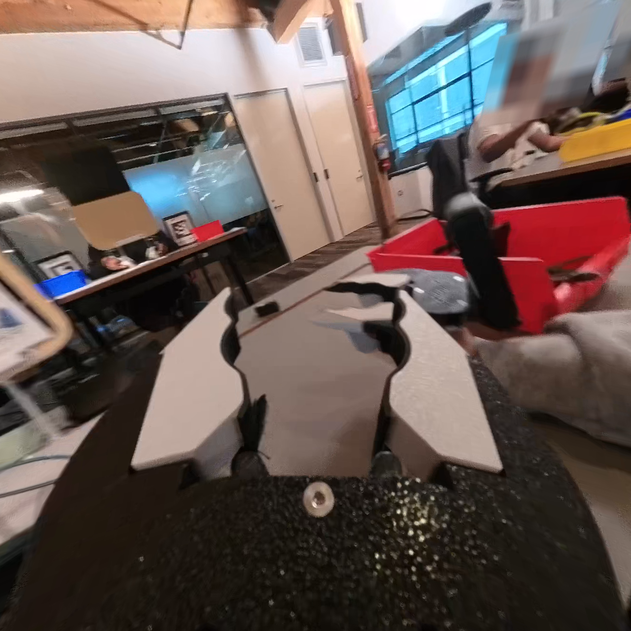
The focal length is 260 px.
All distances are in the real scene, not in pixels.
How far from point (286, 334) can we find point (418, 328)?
1.486 feet

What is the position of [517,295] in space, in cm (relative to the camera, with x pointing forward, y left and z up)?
(31.0, -23.7, 2.4)

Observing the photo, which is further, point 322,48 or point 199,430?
point 322,48

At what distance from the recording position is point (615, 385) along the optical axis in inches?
7.34

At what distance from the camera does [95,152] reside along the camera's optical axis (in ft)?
4.01

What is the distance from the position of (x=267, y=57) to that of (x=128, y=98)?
1970mm

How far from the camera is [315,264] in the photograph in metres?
3.91

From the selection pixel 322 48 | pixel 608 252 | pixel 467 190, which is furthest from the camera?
pixel 322 48

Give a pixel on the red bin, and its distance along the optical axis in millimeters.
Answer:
[532, 239], 444 millimeters

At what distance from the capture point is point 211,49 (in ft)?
10.92

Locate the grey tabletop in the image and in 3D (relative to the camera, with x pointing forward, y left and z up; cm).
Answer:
(307, 382), at (38.5, 1.2, -9.8)

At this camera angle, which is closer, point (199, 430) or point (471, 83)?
point (199, 430)

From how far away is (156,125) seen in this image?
127.99 inches

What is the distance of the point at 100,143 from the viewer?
3.04 metres

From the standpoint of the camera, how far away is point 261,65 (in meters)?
3.69

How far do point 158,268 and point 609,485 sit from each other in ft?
6.25

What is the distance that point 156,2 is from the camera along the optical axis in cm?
289.6

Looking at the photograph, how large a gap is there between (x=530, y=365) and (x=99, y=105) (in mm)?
4328

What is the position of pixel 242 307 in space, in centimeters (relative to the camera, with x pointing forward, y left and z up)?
(319.8, 87.9, 9.3)
